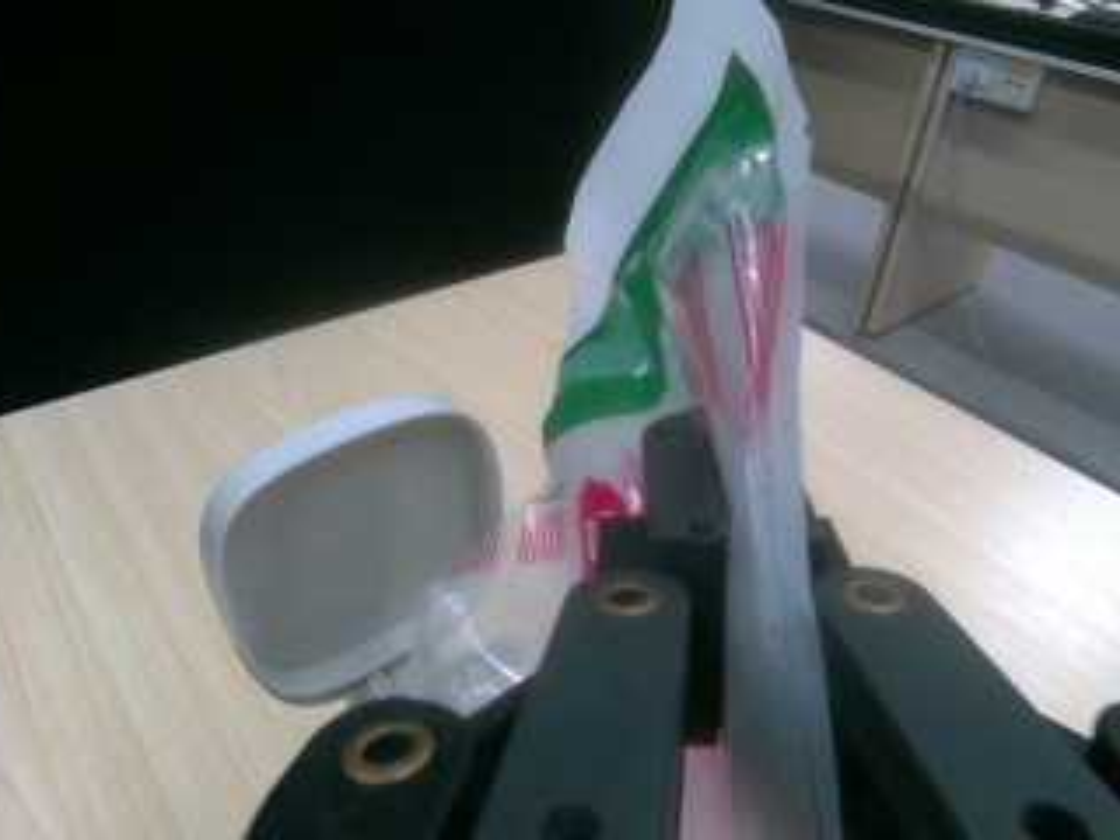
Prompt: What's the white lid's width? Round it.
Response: 7 cm

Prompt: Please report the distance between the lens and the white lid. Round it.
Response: 18 cm

